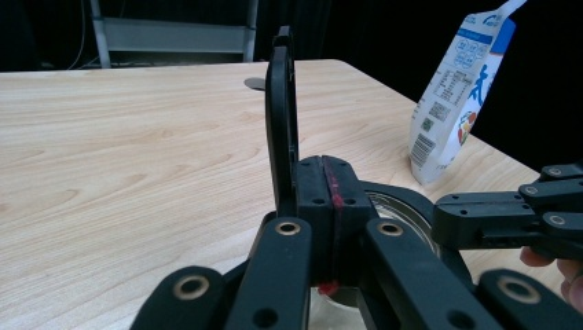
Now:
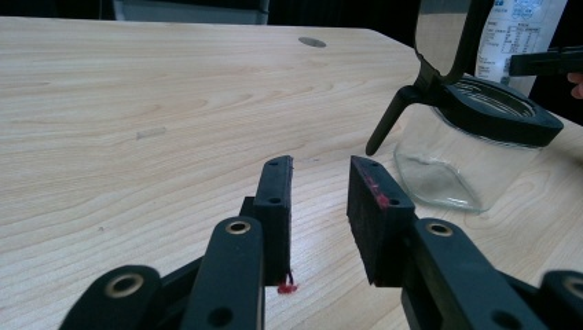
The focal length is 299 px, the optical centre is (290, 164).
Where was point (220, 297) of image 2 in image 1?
on the gripper
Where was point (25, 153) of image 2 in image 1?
out of view
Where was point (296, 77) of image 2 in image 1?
[216, 141]
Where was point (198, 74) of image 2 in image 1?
[88, 148]
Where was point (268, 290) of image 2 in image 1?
out of view
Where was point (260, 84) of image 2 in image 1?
[164, 156]
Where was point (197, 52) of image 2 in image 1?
[104, 113]
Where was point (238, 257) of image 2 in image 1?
on the gripper
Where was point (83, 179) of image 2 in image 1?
out of view
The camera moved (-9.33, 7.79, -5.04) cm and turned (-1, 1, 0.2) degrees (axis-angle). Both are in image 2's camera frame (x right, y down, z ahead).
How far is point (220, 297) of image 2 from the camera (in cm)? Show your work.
Same point in image 1: it moves with the camera, so can't triangulate
Depth ~ 5.1 cm
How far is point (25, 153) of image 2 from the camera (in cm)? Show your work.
Same point in image 1: out of view, so can't triangulate
Depth ~ 18.6 cm
